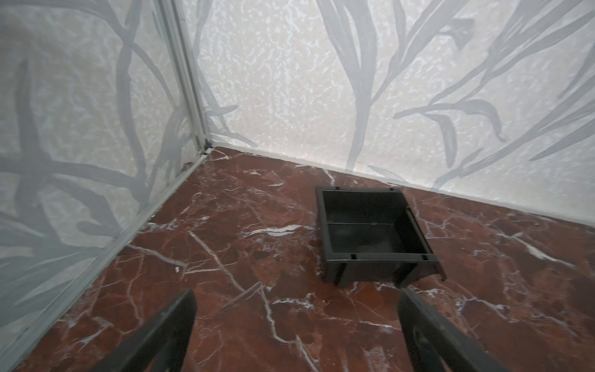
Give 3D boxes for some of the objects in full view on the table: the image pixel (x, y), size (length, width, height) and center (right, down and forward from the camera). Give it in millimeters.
- black plastic bin: [368, 234]; [167, 121, 79]; [111, 74, 319] mm

